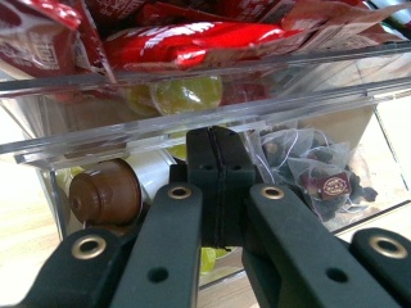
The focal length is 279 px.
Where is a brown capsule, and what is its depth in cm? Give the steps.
Location: (105, 193)
Opposite edges: (69, 193), (140, 193)
Apparent size = 140 - 69 = 71 px
Physical size ≈ 4.6 cm
Depth = focal length * physical size / apparent size = 279 * 4.6 / 71 = 18.1 cm
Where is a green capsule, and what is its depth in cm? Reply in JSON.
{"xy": [185, 93], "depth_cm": 17.8}
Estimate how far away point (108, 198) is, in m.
0.178
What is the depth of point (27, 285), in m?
0.213
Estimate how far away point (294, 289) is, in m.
0.053
